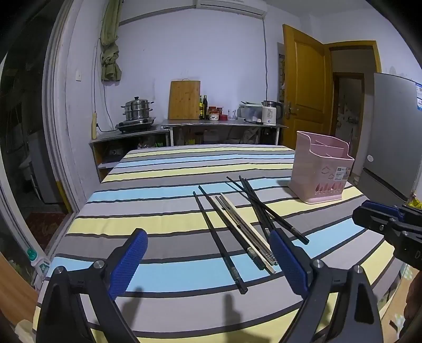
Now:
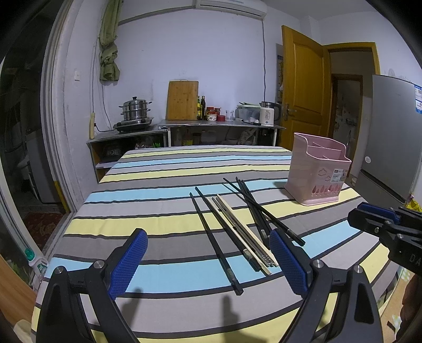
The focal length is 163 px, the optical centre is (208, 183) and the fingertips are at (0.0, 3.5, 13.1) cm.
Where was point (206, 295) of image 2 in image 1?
[209, 294]
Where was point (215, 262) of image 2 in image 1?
[218, 261]
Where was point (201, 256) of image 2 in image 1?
[205, 255]
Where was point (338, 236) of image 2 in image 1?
[342, 234]
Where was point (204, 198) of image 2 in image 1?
[208, 197]
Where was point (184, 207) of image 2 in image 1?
[188, 205]
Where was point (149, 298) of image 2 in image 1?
[151, 297]
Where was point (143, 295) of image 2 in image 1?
[144, 294]
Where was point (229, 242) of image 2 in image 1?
[233, 241]
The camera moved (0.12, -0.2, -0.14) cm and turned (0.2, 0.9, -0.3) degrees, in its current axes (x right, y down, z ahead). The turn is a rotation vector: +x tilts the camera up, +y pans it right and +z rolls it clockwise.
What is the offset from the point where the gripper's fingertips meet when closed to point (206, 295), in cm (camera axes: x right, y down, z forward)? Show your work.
In image 1: (209, 294)
Lens distortion: too large to triangulate
Estimated depth ≈ 15.4 cm
Right of the camera ≈ -0.3 cm
Down from the camera ≈ 12.8 cm
From the fingertips = (right, down, depth) - fingertips = (-0.3, 12.8, 15.4) - (0.0, 3.5, 13.1) = (-0.3, 9.3, 2.3) cm
Between the fingers? no
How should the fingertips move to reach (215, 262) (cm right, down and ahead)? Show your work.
In image 1: (218, 261)
Lens distortion: small
Corrected for the turn = (218, 261) rotated by (-0.2, -0.9, 0.3) degrees = (215, 262)
Shift in x = 215 - 215 = 0 px, too small to triangulate
Estimated depth ≈ 19.8 cm
Right of the camera ≈ 0.8 cm
Down from the camera ≈ 10.5 cm
From the fingertips = (right, down, depth) - fingertips = (0.8, 10.5, 19.8) - (0.0, 3.5, 13.1) = (0.8, 7.0, 6.7) cm
Between the fingers? no
